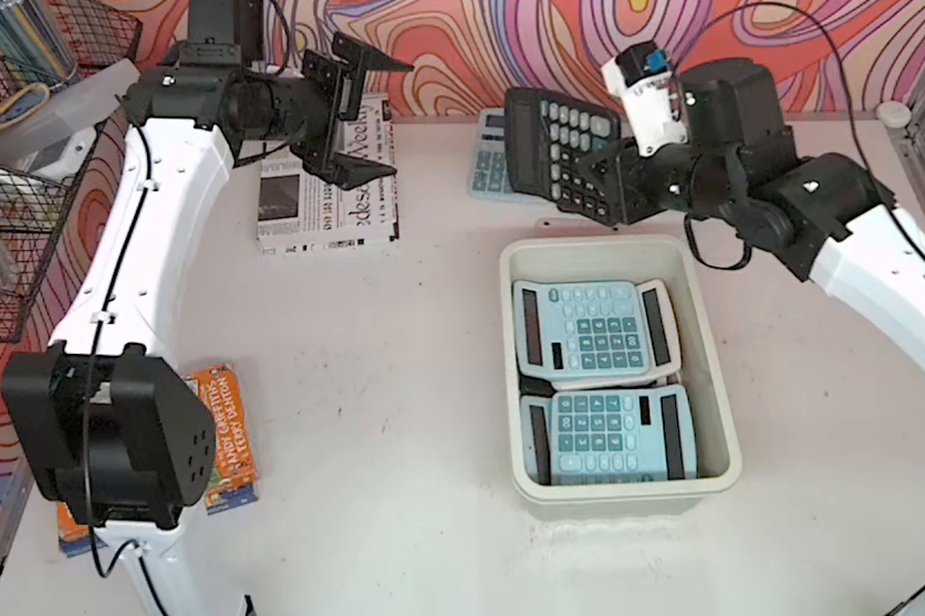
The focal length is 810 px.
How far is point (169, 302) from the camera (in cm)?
49.8
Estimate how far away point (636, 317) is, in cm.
91.5
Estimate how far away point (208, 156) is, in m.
0.563
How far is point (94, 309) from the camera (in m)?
0.489
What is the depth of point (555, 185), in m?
0.826
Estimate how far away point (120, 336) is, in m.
0.482
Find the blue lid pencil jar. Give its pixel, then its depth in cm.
(28, 35), 75.1 cm
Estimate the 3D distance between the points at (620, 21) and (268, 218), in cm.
55.1
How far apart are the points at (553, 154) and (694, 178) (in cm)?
19.8
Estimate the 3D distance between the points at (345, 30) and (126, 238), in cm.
68.1
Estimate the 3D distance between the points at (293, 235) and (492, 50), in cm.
38.9
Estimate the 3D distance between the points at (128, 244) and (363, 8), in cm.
66.9
